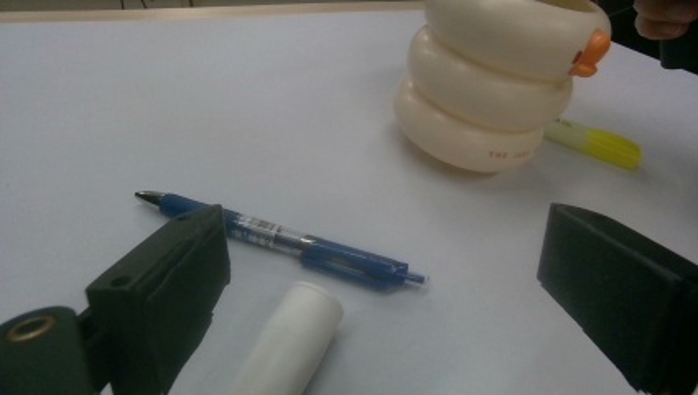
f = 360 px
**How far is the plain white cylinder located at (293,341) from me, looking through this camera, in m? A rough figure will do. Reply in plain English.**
The distance between the lens and the plain white cylinder located at (293,341) is 0.12 m.

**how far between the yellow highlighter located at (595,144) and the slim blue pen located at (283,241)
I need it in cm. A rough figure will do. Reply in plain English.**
The distance from the yellow highlighter located at (595,144) to the slim blue pen located at (283,241) is 26 cm.

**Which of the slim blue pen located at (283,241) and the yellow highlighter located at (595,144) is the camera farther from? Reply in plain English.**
For the slim blue pen located at (283,241) versus the yellow highlighter located at (595,144), the deeper object is the yellow highlighter.

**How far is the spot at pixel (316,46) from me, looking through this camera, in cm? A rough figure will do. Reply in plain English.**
The camera sees the spot at pixel (316,46) at a depth of 36 cm.

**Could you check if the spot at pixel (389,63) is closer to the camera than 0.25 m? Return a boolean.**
false

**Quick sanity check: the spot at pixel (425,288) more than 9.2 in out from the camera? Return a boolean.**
false

